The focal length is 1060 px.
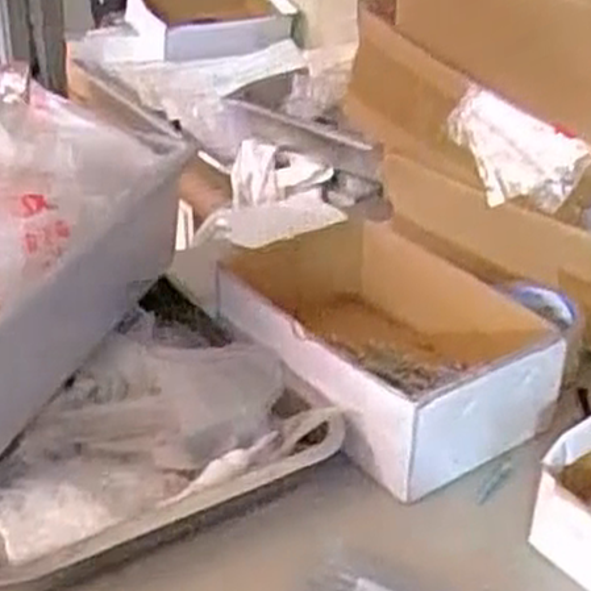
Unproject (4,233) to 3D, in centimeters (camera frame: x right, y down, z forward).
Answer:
(-20.4, -4.4, 74.1)

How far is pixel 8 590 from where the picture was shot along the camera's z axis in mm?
676

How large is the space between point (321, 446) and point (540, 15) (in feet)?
1.307

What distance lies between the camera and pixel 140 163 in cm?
86.4

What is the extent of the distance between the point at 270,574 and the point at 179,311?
0.282 metres

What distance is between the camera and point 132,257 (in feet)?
2.880

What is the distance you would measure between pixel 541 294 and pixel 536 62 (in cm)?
20.5

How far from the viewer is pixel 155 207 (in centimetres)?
87.1

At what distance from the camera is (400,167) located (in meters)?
1.069

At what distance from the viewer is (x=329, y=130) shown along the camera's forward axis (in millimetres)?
1262

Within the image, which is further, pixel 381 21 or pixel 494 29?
pixel 381 21

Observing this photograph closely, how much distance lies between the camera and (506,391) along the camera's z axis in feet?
2.635

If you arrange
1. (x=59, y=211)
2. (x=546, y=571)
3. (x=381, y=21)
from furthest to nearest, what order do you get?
(x=381, y=21) → (x=59, y=211) → (x=546, y=571)

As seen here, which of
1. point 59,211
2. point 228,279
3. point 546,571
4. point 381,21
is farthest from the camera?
point 381,21

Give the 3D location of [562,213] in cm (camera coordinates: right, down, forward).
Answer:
(23.0, -7.0, 90.0)

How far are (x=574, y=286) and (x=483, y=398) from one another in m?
0.189

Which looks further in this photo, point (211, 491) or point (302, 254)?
point (302, 254)

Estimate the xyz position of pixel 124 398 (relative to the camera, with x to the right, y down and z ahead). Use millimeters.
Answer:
(-126, 75, 786)

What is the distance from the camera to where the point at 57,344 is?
2.839ft

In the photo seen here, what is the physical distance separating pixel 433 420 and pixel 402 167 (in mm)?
382

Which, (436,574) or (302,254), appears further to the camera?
(302,254)

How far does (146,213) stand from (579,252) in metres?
0.370

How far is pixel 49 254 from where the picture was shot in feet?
2.515
